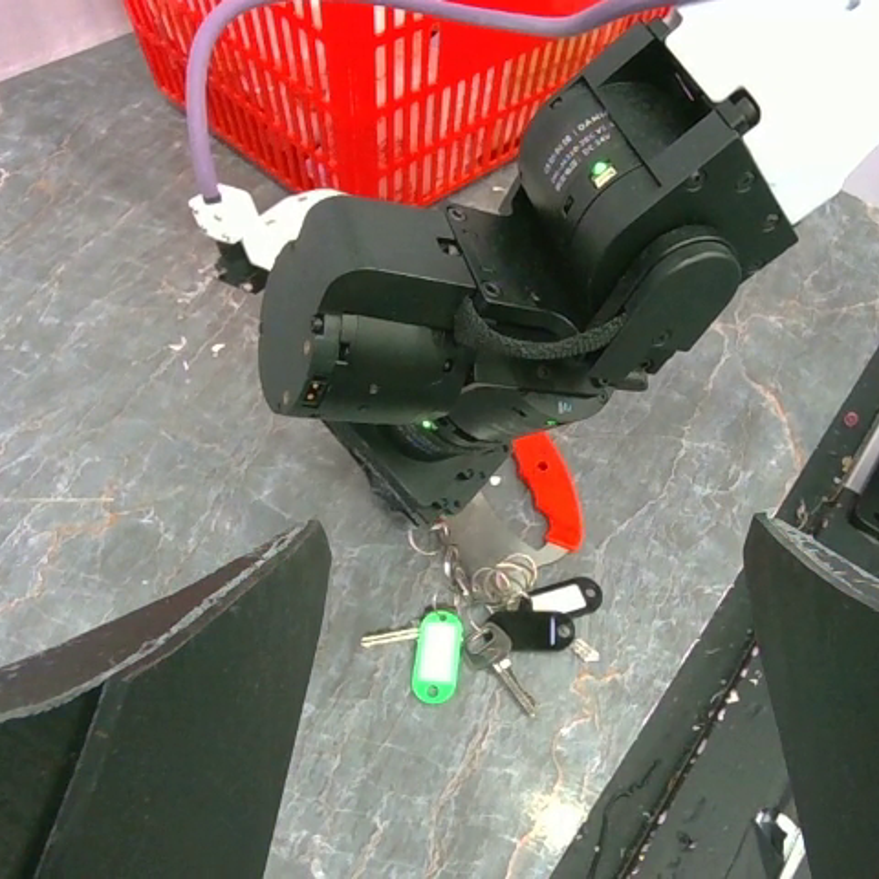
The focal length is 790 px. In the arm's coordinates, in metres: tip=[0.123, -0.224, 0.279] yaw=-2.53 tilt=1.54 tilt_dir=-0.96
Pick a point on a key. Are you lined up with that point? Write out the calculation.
Key: at (488, 645)
Spot straight below the gripper: (462, 844)
Offset right in the picture ≈ 0.008 m
Offset up in the picture ≈ 0.096 m
Picture right, in the arm's axes = (cos(yaw), sin(yaw)) = (cos(-2.53), sin(-2.53)) = (-0.819, -0.574)
Picture up, in the arm's axes = (-sin(yaw), cos(yaw)) = (0.574, -0.819)
Move = offset right · picture right + offset up · picture up = 0.008 · (-0.819, -0.574) + 0.096 · (0.574, -0.819) = (0.049, -0.083) m
Target = tip + move = (0.123, -0.224) + (0.049, -0.083) = (0.172, -0.307) m
Length of the move = √(0.049² + (-0.083)²) = 0.096 m
Lined up (within 0.02 m)? 0.096 ≥ 0.02, so no
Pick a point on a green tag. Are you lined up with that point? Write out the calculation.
Green tag: at (440, 636)
Spot straight below the gripper: (462, 844)
Offset right in the picture ≈ -0.018 m
Offset up in the picture ≈ 0.097 m
Picture right, in the arm's axes = (cos(yaw), sin(yaw)) = (cos(-2.53), sin(-2.53)) = (-0.819, -0.574)
Picture up, in the arm's axes = (-sin(yaw), cos(yaw)) = (0.574, -0.819)
Move = offset right · picture right + offset up · picture up = -0.018 · (-0.819, -0.574) + 0.097 · (0.574, -0.819) = (0.070, -0.069) m
Target = tip + move = (0.123, -0.224) + (0.070, -0.069) = (0.193, -0.293) m
Length of the move = √(0.070² + (-0.069)²) = 0.098 m
Lined up (within 0.02 m)? 0.098 ≥ 0.02, so no
